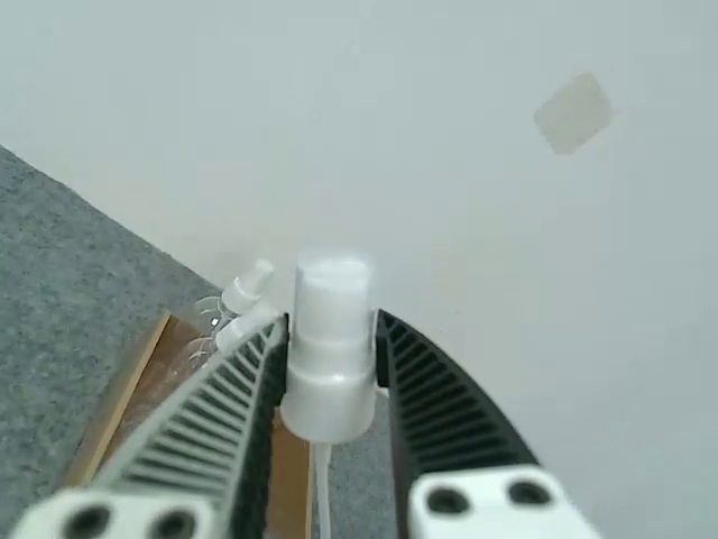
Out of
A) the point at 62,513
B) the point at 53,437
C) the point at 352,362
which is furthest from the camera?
the point at 53,437

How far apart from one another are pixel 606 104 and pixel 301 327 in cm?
42.9

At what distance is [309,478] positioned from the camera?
0.40 m

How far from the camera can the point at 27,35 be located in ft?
1.34

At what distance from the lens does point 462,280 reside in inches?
21.28

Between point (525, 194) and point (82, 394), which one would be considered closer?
point (82, 394)

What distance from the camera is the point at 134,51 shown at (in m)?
0.42

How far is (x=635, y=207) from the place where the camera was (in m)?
0.50

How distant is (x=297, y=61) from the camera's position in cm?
42.5

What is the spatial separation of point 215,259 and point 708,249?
0.51m

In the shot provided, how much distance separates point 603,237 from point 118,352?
0.47 meters

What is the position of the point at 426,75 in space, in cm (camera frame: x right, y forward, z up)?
(6.0, 43.3, 16.8)

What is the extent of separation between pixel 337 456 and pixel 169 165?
1.113 ft

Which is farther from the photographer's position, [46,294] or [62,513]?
[46,294]

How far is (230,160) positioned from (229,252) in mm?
97

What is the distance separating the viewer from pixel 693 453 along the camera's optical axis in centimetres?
69.4

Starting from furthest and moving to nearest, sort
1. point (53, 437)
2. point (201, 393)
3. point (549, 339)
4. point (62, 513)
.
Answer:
point (549, 339)
point (53, 437)
point (201, 393)
point (62, 513)

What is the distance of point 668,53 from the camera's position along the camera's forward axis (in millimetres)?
424

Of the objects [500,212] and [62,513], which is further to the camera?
[500,212]

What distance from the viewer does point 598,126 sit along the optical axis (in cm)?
45.7

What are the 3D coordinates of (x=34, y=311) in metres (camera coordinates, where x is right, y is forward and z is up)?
(-0.249, 0.391, -0.030)

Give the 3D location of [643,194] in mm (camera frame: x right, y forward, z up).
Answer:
(277, 492, 75)

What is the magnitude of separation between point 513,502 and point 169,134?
0.45 meters
